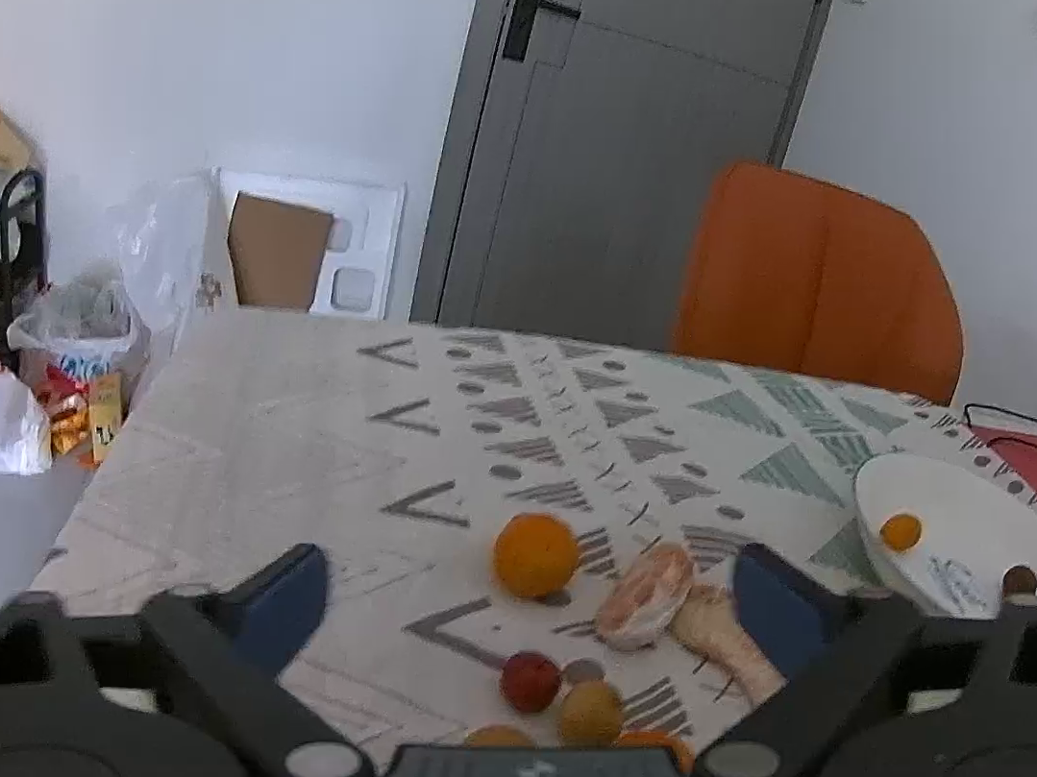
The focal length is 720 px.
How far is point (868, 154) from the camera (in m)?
1.471
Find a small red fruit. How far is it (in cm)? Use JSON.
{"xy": [528, 681], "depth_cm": 25.9}
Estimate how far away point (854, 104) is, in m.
1.515
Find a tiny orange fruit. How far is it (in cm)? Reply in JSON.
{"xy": [532, 550], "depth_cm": 31.2}
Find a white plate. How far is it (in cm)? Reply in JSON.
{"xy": [975, 529], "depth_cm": 44.2}
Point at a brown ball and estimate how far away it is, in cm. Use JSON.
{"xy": [591, 711], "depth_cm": 24.6}
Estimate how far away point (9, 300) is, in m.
1.329
